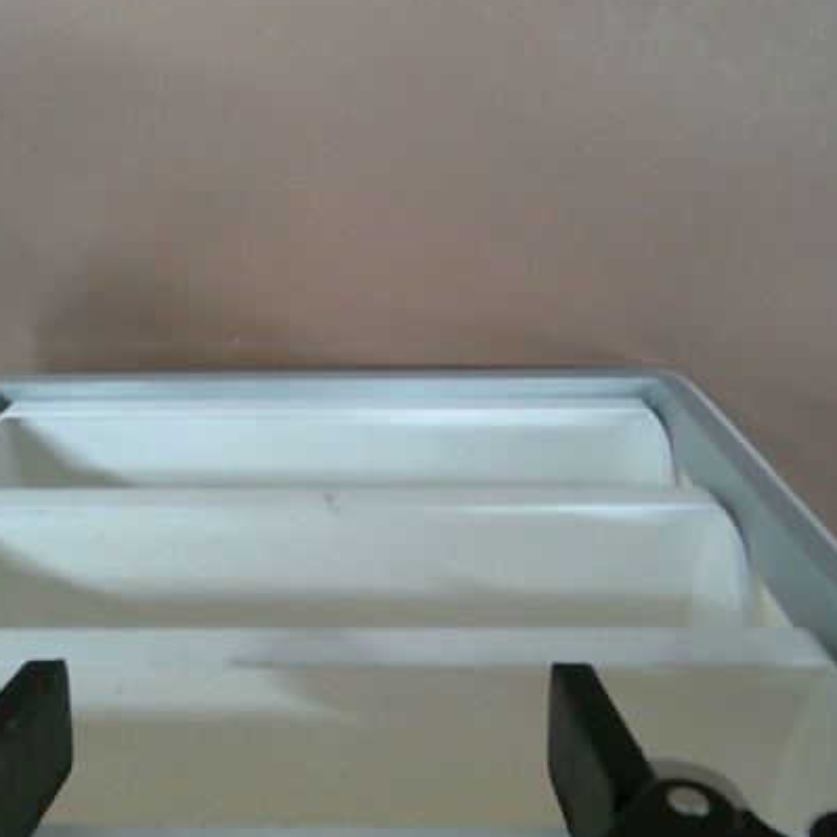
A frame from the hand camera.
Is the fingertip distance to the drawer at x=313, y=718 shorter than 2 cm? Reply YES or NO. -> NO
